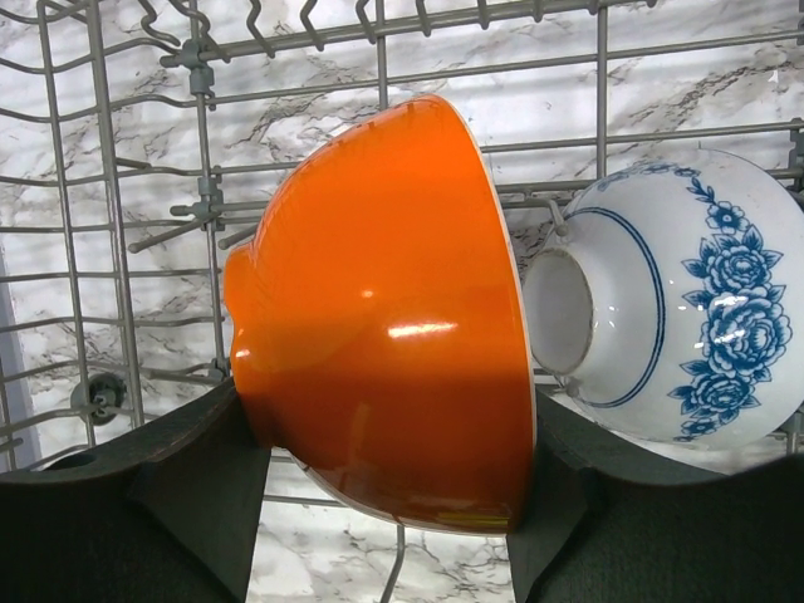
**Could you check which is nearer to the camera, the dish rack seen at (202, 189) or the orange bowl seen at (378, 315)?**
the orange bowl

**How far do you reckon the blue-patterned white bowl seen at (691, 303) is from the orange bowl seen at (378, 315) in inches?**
4.2 inches

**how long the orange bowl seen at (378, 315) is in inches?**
3.6 inches

